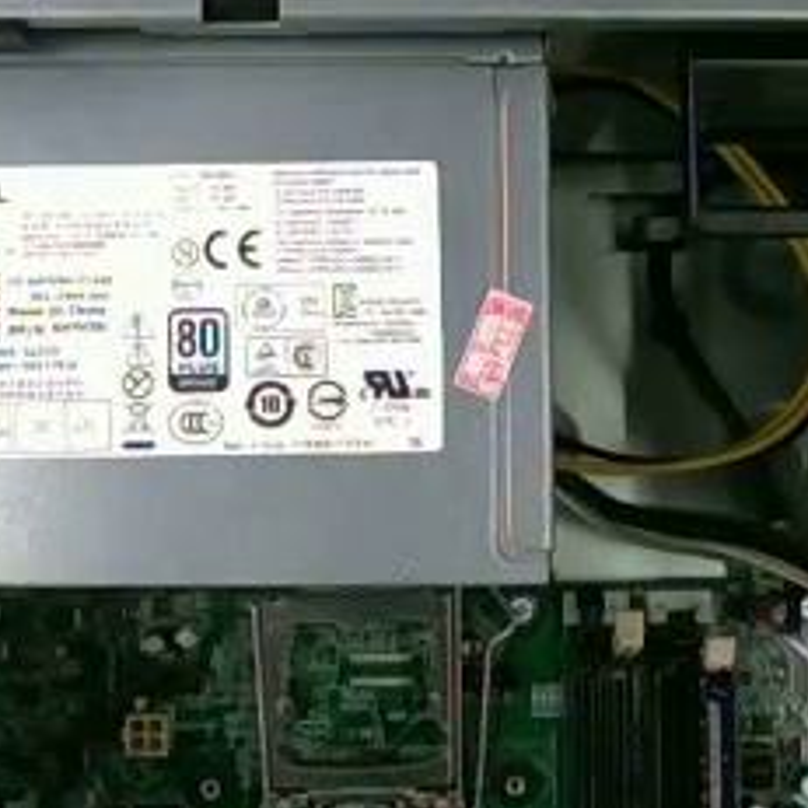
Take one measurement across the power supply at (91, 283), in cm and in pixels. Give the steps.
Actual size ≈ 7.8 cm
Edges: (91, 43), (93, 582)
Size in the image = √((93 − 91)² + (582 − 43)²) = 539 px
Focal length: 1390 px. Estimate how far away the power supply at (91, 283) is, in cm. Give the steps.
Distance from the camera = focal length × actual size / size in the image = 1390 × 7.8 / 539 = 20.1 cm
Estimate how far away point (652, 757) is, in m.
0.337
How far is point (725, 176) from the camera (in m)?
0.211
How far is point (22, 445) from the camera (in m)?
0.201
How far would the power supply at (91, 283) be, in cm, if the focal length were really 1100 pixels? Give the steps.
Distance from the camera = focal length × actual size / size in the image = 1100 × 7.8 / 539 = 15.9 cm
